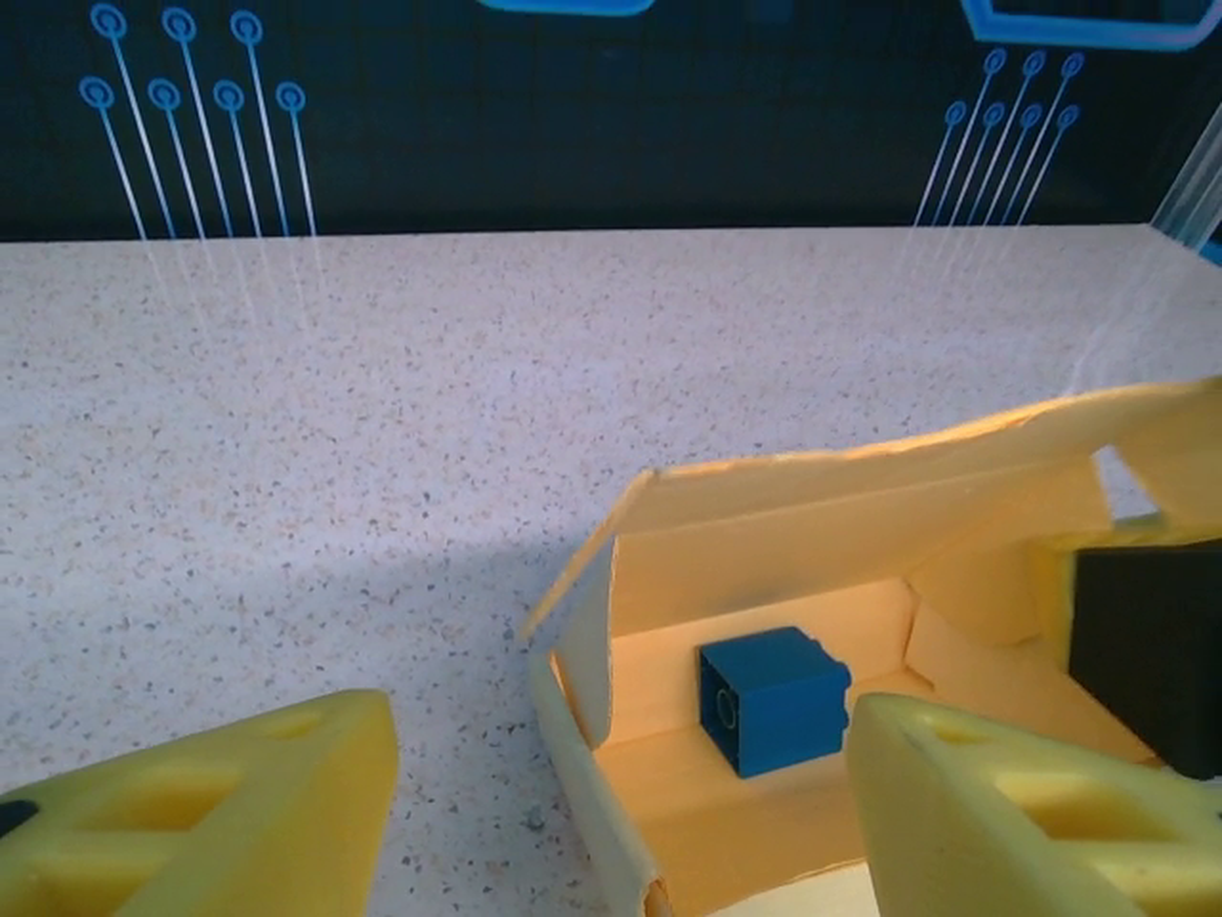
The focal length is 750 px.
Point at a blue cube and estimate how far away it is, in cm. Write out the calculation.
Position in the image: (774, 711)
Opposite edges: (701, 716), (849, 683)
Span in pixels = sqrt((849 - 701)^2 + (716 - 683)^2) = 152 px
Real span ≈ 5.1 cm
Depth = focal length * real span / span in pixels = 750 * 5.1 / 152 = 25.2 cm
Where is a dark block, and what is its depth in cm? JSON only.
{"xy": [1148, 602], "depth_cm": 17.3}
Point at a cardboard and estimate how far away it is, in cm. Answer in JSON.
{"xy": [898, 549], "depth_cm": 23.6}
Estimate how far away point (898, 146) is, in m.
0.604
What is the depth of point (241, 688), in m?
0.261
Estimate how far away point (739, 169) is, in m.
0.585
